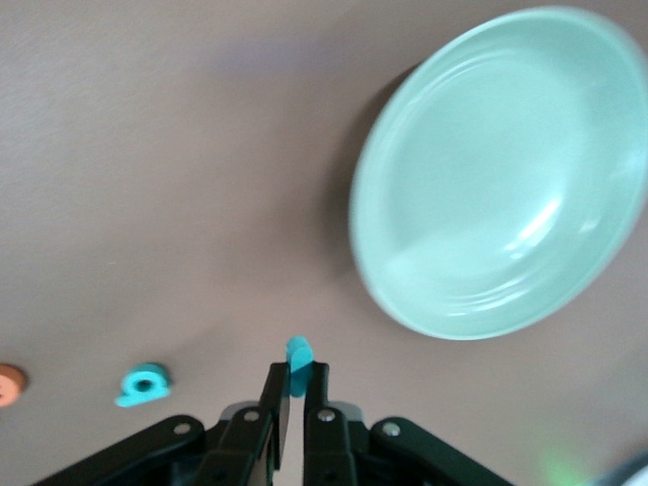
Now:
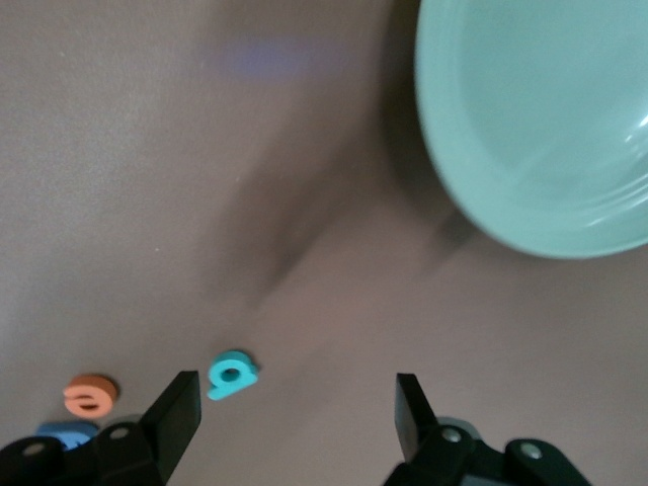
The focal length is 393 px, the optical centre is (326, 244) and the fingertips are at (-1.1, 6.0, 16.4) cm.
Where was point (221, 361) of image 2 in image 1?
[137, 372]
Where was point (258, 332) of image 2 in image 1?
[180, 350]
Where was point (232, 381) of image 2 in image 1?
[144, 391]
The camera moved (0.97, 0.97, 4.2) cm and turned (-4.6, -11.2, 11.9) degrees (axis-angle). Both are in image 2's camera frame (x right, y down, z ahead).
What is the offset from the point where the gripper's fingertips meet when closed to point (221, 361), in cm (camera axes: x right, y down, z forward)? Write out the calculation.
Match in image 1: (137, 372)
Lens distortion: small
With the camera's turn undone = (137, 372) rotated by (4.6, 11.2, -11.9) degrees = (251, 357)
Shift in x = 251 − 221 = 30 px
Pixels from centre = 251 − 326 = -75 px
Depth = (focal length × move right − pixels from centre × move ahead) ÷ shift = (393 × 0.97 − (-75) × 4.2) ÷ 30 = (381.21 − (-315)) ÷ 30 = 696.21 ÷ 30 = 23.2 cm
Right of the camera = (x − centre x) × depth ÷ focal length = (221 − 326) × 23.2 ÷ 393 = -6.2 cm
Down from the camera = (y − centre y) × depth ÷ focal length = (361 − 244) × 23.2 ÷ 393 = 6.9 cm
Offset = (right, down, depth) − fingertips = (-6.2, 6.9, 23.2) − (-1.1, 6.0, 16.4) = (-5.1, 0.9, 6.8) cm
Between the fingers? no
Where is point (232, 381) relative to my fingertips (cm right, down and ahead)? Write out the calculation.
Match in image 1: (144, 391)
Lens distortion: small
With the camera's turn undone = (144, 391) rotated by (4.6, 11.2, -11.9) degrees = (261, 372)
Shift in x = 261 − 232 = 29 px
Pixels from centre = 261 − 326 = -65 px
Depth = (focal length × move right − pixels from centre × move ahead) ÷ shift = (393 × 0.97 − (-65) × 4.2) ÷ 29 = (381.21 − (-273)) ÷ 29 = 654.21 ÷ 29 = 22.6 cm
Right of the camera = (x − centre x) × depth ÷ focal length = (232 − 326) × 22.6 ÷ 393 = -5.4 cm
Down from the camera = (y − centre y) × depth ÷ focal length = (381 − 244) × 22.6 ÷ 393 = 7.9 cm
Offset = (right, down, depth) − fingertips = (-5.4, 7.9, 22.6) − (-1.1, 6.0, 16.4) = (-4.3, 1.9, 6.2) cm
Between the fingers? no
